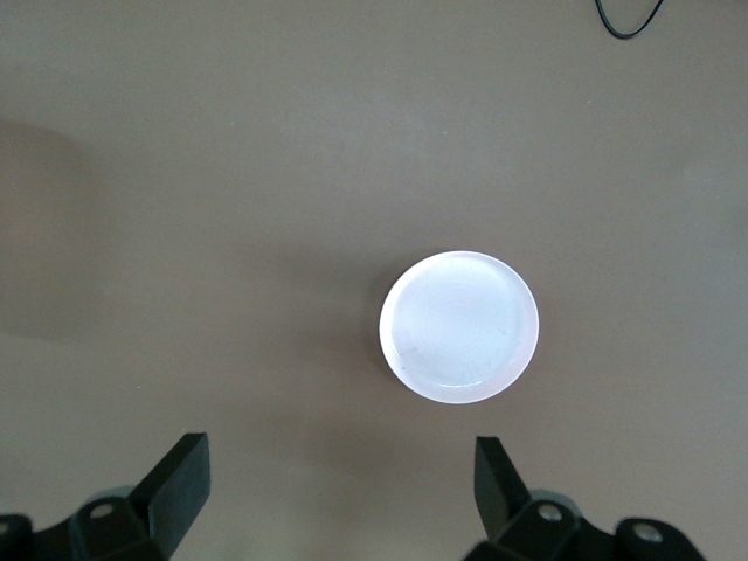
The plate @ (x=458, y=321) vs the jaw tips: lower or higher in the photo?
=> In the photo, the plate @ (x=458, y=321) appears higher than the jaw tips.
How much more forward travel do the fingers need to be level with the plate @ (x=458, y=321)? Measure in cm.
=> 37.3 cm along the approach axis.
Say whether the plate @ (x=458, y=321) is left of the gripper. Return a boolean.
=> false
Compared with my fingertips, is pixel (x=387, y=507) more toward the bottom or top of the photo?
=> Pixel (x=387, y=507) is closer to the bottom edge than the fingertips.
